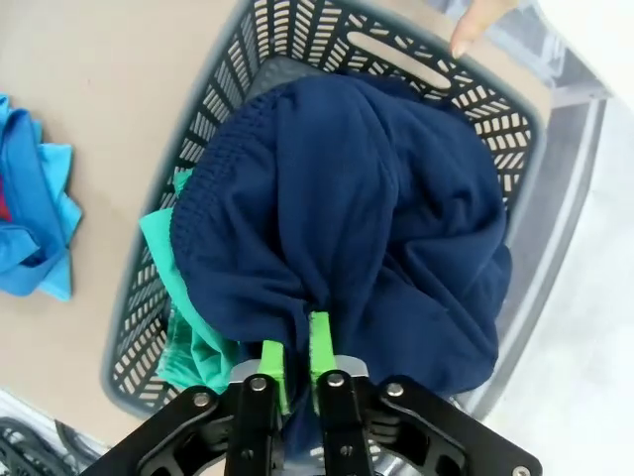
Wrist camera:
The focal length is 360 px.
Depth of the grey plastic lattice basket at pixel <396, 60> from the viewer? I'd say 234 mm.
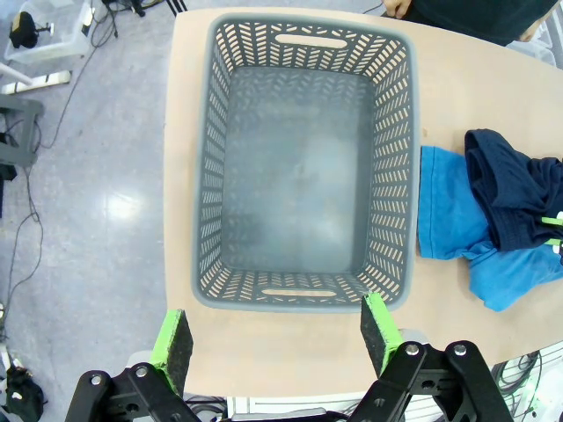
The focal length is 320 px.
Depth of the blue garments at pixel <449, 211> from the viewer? I'd say 428 mm.
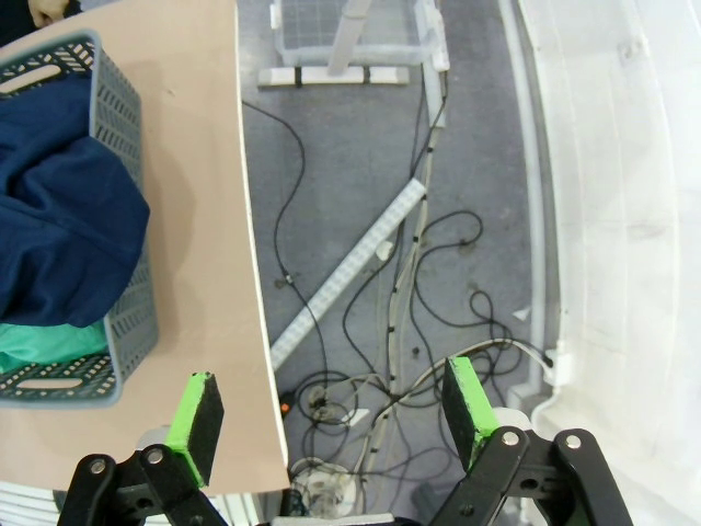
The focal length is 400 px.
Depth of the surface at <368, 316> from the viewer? I'd say 1340 mm.
